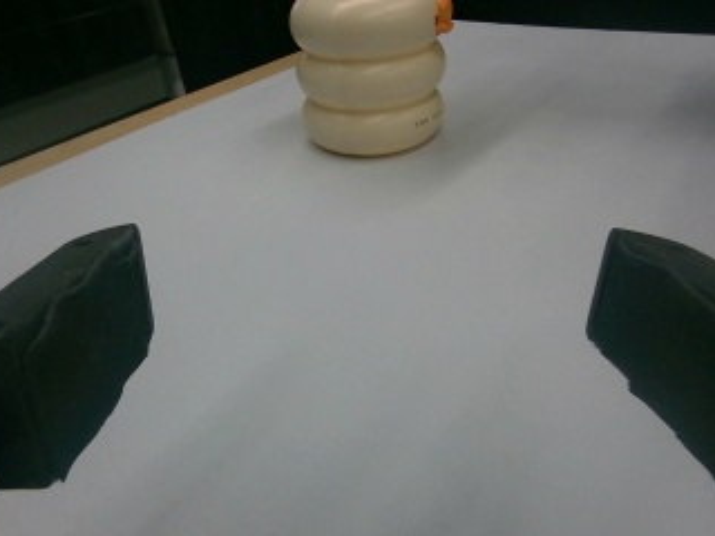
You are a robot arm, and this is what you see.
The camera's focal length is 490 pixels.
camera depth of the point at (70, 150) - 0.44 metres
camera depth of the point at (182, 83) - 1.75 metres
camera depth of the point at (651, 130) - 0.35 metres
camera depth of the point at (539, 476) - 0.15 metres
camera depth of the point at (342, 476) - 0.16 metres
camera depth of the point at (267, 175) - 0.33 metres
